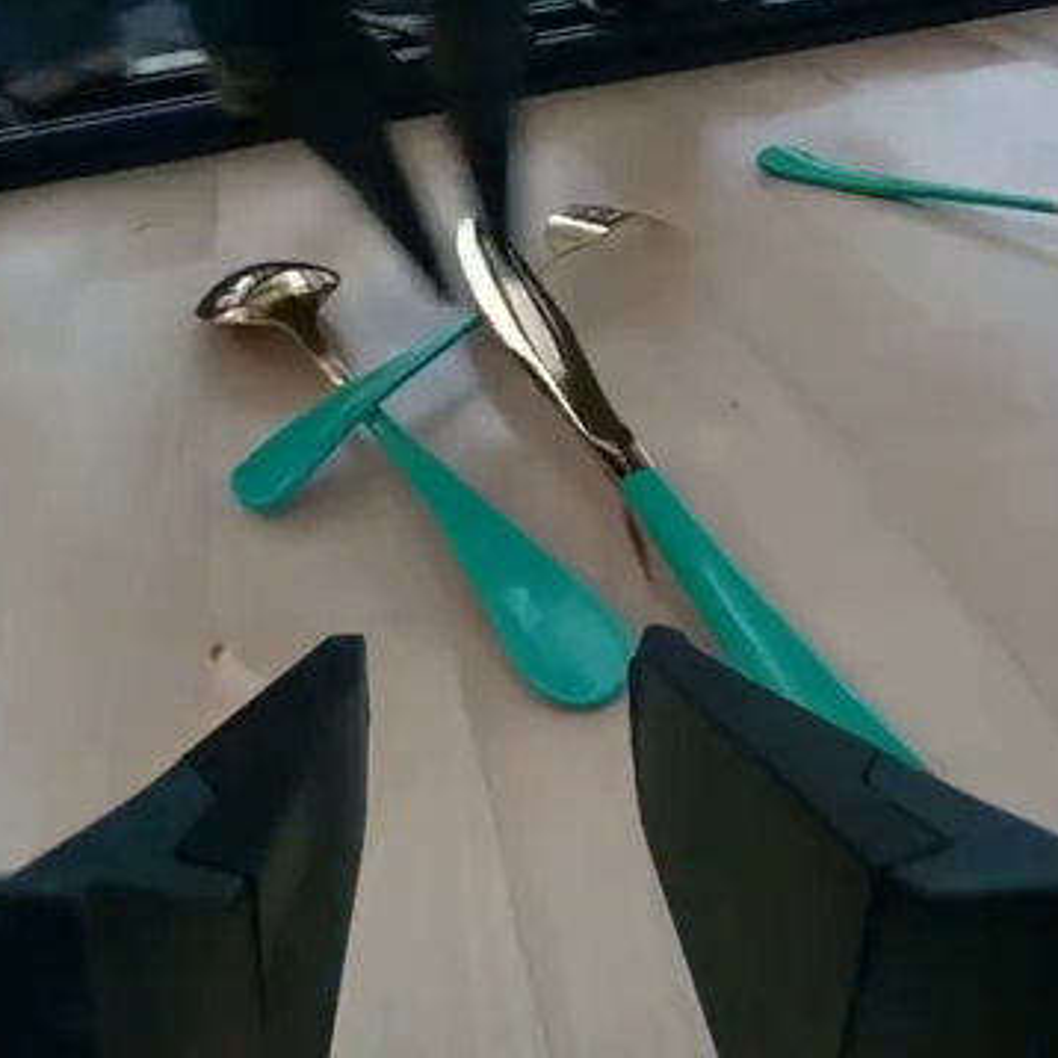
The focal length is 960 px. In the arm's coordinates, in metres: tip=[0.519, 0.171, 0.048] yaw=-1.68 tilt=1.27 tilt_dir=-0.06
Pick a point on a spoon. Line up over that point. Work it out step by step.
Spoon: at (356, 412)
Spot straight below the gripper: (537, 945)
Offset right in the image ≈ -0.030 m
Offset up in the image ≈ 0.134 m
Image right, in the arm's axes = (cos(yaw), sin(yaw)) = (cos(-1.68), sin(-1.68)) = (-0.109, -0.994)
Image up, in the arm's axes = (-sin(yaw), cos(yaw)) = (0.994, -0.109)
Move = offset right × image right + offset up × image up = -0.030 × (-0.109, -0.994) + 0.134 × (0.994, -0.109) = (0.136, 0.015) m
Target = tip + move = (0.519, 0.171) + (0.136, 0.015) = (0.655, 0.186) m
Distance to move = √(0.136² + 0.015²) = 0.137 m
Lined up before moving (within 0.02 m)? 0.137 ≥ 0.02, so no
